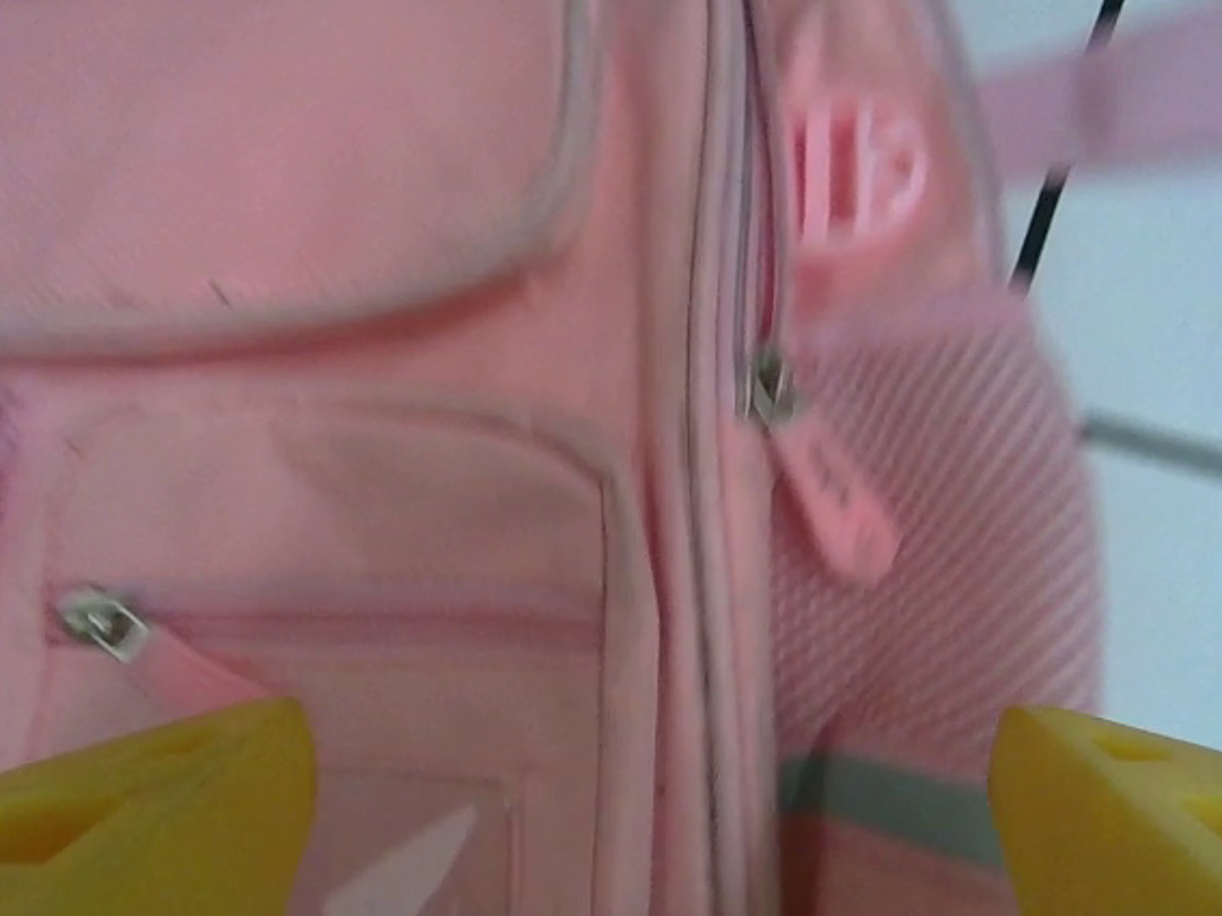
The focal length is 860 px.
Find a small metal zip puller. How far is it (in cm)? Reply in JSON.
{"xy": [850, 524], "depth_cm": 14.2}
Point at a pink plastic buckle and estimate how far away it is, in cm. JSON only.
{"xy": [861, 151], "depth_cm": 16.1}
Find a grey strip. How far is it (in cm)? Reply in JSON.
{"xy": [1113, 434], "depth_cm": 16.0}
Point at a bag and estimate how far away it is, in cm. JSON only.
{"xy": [473, 324], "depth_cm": 15.2}
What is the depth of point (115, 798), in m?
0.070
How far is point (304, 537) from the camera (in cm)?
14.3
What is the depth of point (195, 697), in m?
0.142
